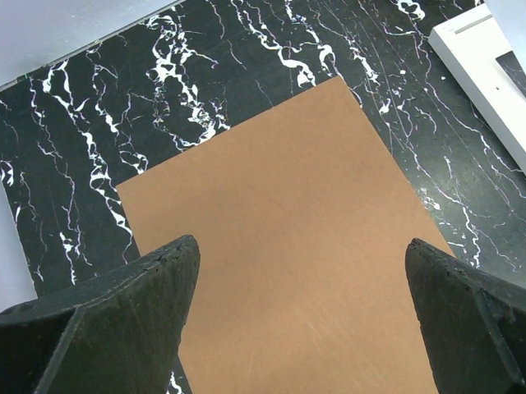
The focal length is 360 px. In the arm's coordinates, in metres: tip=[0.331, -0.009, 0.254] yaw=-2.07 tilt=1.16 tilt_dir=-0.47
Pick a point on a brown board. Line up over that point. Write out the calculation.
Brown board: at (290, 196)
Spot straight below the gripper: (318, 280)
Gap right in the image: about -0.032 m
Gap up in the image: about 0.093 m
Image right, in the arm's axes = (cos(yaw), sin(yaw)) = (cos(-2.07), sin(-2.07)) = (-0.479, -0.878)
Image up, in the arm's axes = (-sin(yaw), cos(yaw)) = (0.878, -0.479)
Move = gap right * image right + gap up * image up = -0.032 * (-0.479, -0.878) + 0.093 * (0.878, -0.479) = (0.097, -0.016) m
New position = tip + move = (0.331, -0.009) + (0.097, -0.016) = (0.428, -0.025) m
Distance to move = sqrt(0.097^2 + (-0.016)^2) = 0.098 m
Already lined up (within 0.02 m)? 0.098 >= 0.02, so no
